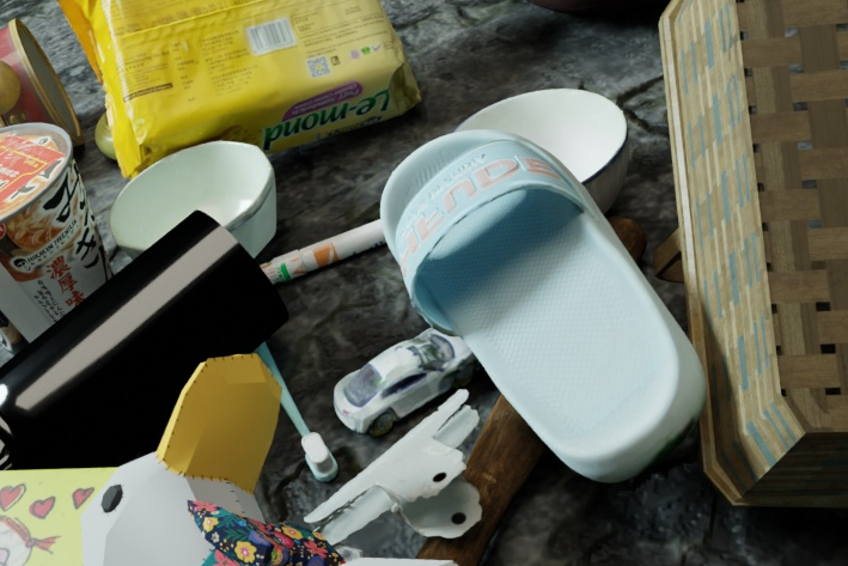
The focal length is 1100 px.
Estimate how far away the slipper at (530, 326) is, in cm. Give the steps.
Edges: (408, 155), (681, 437)
Physical size across the line of sight: about 19.2 cm
Apparent size = sqrt((681 - 408)^2 + (437 - 155)^2) = 392 px
Distance = focal length * physical size / apparent size = 1100 * 19.2 / 392 = 53.9 cm
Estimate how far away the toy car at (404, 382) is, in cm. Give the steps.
Edges: (338, 419), (464, 343)
Physical size across the line of sight: about 8.1 cm
Apparent size = sqrt((464 - 338)^2 + (419 - 343)^2) = 147 px
Distance = focal length * physical size / apparent size = 1100 * 8.1 / 147 = 60.6 cm
